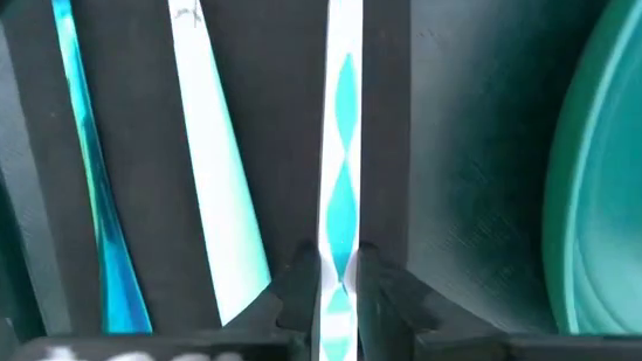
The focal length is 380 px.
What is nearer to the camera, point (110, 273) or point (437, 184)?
point (110, 273)

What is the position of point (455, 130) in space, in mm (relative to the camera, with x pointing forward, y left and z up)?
(145, -50, 19)

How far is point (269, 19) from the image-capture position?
0.121m

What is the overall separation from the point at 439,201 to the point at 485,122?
0.114 feet

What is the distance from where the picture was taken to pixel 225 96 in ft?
0.402

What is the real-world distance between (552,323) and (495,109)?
0.332 feet

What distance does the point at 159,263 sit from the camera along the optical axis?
12.9 centimetres

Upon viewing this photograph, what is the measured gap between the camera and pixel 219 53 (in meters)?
0.121

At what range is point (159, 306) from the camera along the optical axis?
5.19 inches

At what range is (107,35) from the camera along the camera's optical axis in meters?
0.115

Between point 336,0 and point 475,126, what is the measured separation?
0.231 ft

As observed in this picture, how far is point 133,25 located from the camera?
0.382ft

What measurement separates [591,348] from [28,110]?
0.481ft

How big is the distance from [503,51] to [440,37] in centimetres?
2.5

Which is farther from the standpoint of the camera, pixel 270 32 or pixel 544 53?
pixel 544 53

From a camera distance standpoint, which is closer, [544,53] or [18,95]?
[18,95]

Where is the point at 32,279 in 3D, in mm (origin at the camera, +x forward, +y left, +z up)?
(124, 100, -34)

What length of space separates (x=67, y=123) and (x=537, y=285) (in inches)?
7.54

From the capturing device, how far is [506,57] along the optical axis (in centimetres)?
14.2

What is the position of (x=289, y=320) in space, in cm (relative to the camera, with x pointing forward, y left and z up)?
(6.2, 0.5, -2.3)

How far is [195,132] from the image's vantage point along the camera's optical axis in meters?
0.121
